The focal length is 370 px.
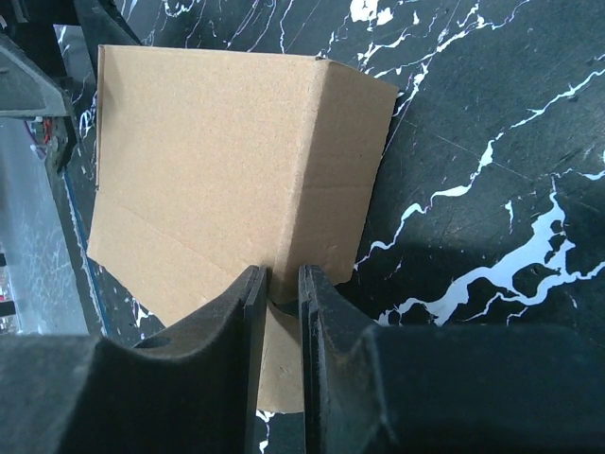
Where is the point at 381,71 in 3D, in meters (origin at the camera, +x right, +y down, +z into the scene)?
(0.035, -0.071, 0.164)

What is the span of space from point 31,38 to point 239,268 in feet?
0.83

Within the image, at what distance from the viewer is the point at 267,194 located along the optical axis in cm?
14.2

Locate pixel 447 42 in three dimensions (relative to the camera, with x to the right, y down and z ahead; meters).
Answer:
(0.057, -0.074, 0.144)

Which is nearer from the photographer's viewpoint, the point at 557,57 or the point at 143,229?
the point at 557,57

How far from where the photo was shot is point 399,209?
0.16m

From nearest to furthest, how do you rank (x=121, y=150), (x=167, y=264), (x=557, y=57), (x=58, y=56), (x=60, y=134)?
1. (x=557, y=57)
2. (x=167, y=264)
3. (x=121, y=150)
4. (x=58, y=56)
5. (x=60, y=134)

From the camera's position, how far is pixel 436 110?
14.9 cm

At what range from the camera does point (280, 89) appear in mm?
133

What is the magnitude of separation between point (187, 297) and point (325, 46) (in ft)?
0.46

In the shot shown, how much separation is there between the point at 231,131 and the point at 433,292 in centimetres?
10.7

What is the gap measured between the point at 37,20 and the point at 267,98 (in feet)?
0.75

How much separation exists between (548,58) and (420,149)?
0.05 meters

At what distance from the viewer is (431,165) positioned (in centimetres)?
15.2

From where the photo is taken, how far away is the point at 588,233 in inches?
4.68

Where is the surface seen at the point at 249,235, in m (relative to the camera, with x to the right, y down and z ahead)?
(-0.022, 0.002, 0.151)

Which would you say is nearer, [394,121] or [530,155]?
[530,155]

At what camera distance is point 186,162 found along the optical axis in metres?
0.18

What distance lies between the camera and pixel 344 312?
0.296 feet

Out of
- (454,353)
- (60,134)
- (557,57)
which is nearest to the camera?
(454,353)

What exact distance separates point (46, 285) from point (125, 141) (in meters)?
0.45

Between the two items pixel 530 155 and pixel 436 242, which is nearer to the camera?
pixel 530 155

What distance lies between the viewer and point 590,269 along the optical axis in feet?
0.39
